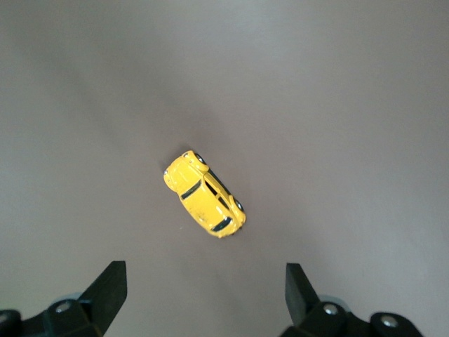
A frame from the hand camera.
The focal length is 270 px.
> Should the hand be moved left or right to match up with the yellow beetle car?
left
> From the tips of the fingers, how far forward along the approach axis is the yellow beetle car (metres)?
0.126 m
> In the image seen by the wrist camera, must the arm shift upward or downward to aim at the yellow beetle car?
up
